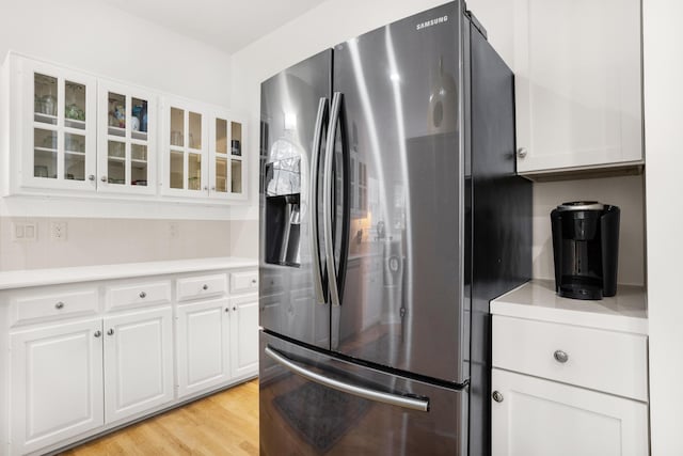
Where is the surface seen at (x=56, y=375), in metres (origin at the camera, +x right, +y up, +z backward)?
(-1.46, -0.75, -1.91)

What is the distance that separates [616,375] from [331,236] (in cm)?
92

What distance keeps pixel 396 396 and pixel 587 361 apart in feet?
1.86

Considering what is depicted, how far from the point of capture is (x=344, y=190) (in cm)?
130

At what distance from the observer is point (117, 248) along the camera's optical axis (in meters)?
2.69

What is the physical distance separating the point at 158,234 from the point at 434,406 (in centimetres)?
252

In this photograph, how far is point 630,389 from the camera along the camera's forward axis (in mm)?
1023

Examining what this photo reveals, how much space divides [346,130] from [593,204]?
878mm

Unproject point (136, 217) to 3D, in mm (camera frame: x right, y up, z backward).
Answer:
(-1526, 79, -2781)

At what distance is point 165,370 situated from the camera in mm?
2340

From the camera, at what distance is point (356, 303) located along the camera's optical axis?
1276mm

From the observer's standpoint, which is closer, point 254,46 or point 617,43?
point 617,43

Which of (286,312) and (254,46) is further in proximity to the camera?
(254,46)

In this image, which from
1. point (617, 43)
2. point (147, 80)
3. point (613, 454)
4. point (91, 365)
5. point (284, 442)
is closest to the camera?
point (613, 454)

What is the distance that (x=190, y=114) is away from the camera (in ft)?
9.19

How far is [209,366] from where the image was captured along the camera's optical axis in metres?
2.56

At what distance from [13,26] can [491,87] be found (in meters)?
2.80

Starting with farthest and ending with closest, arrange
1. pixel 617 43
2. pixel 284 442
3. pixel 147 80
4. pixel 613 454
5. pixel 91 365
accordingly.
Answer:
pixel 147 80 > pixel 91 365 > pixel 284 442 > pixel 617 43 > pixel 613 454

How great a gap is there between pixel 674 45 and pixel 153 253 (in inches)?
121

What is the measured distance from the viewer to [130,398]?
2178 millimetres

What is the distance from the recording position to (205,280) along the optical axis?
2543 millimetres

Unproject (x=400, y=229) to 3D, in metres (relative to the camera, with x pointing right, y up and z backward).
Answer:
(0.19, 0.00, -1.17)
